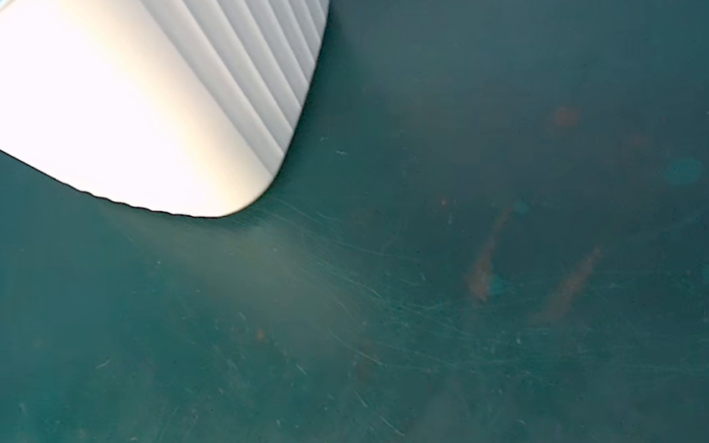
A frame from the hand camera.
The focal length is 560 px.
### What depth would a depth sensor at the camera report for the bin at (126,76)?
226 mm

### How far off is pixel (58,207) from whoever took this picture?
410 mm

### distance from camera to pixel (676,46)?
342 mm

### what's the real distance the bin at (126,76) to pixel (272,26)
112 mm

